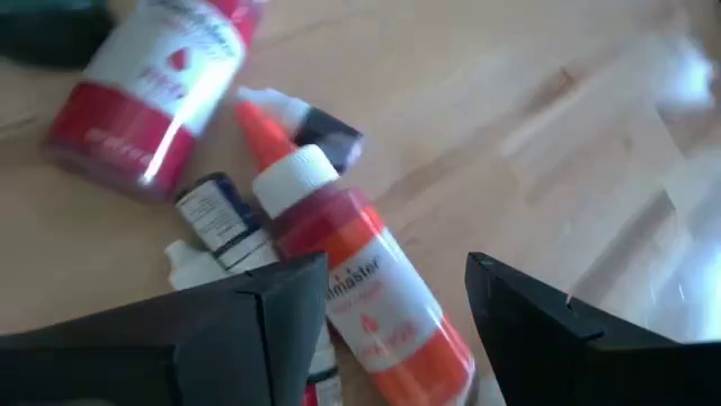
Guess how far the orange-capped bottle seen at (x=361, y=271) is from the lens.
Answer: 11 cm
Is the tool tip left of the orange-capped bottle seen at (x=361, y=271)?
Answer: no
